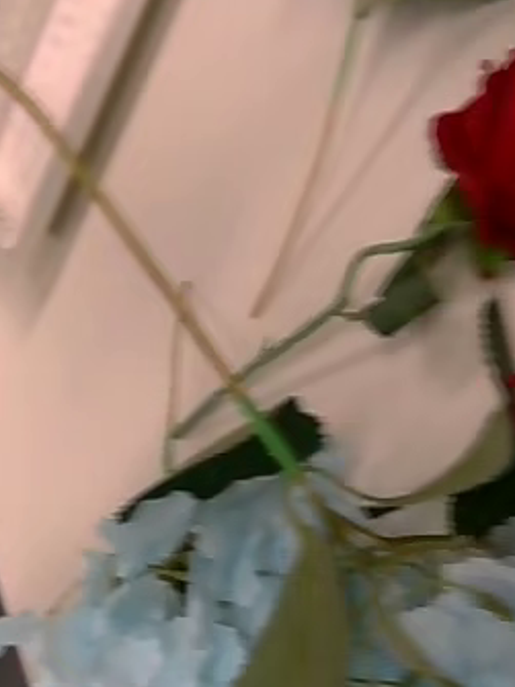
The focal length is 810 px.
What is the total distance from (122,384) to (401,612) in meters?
0.367

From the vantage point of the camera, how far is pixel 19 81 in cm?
85.9

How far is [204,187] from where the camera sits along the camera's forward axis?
54.2cm

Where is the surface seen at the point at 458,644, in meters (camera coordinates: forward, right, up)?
(0.208, 0.053, -0.079)

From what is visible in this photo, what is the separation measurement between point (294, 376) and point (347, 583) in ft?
0.631

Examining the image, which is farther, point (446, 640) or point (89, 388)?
point (89, 388)

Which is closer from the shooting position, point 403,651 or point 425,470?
point 403,651

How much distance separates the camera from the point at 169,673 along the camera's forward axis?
0.315m

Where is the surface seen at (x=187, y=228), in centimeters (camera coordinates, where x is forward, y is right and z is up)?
(54.5, -4.7, 7.6)

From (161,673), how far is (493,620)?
0.165 meters

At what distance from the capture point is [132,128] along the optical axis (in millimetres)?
651

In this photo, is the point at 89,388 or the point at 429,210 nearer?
the point at 429,210

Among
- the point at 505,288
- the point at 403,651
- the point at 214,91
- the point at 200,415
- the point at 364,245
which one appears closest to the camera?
the point at 403,651

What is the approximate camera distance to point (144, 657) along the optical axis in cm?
31.0

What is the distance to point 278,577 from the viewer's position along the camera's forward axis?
31.0cm

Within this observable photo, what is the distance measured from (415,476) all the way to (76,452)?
1.041 feet

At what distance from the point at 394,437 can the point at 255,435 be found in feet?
0.347

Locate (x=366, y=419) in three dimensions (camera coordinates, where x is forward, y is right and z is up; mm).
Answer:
(375, 50, -36)

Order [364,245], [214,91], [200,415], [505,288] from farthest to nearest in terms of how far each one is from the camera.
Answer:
[214,91], [200,415], [364,245], [505,288]

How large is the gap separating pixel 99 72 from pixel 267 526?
1.512 ft

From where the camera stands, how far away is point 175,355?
0.517m

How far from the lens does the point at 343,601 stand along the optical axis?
0.764 feet

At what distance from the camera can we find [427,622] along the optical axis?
0.217 m
